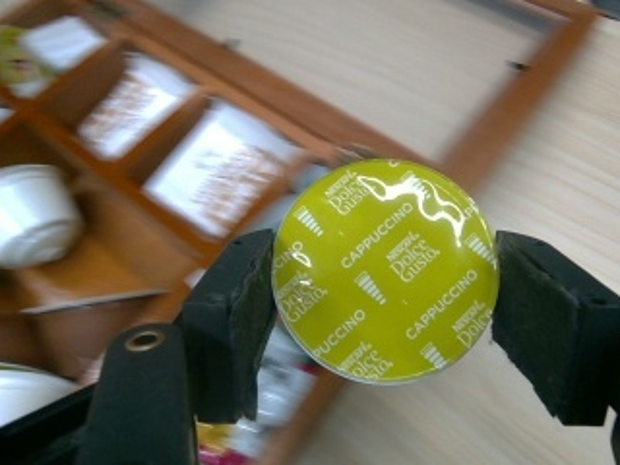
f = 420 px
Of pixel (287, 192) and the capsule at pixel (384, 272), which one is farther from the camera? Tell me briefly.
Pixel (287, 192).
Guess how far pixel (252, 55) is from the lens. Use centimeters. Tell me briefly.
The depth is 27.8 cm.
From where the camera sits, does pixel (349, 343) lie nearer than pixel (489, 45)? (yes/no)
yes
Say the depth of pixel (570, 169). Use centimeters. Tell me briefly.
21.7 cm, roughly.
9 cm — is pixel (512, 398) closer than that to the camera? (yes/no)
no
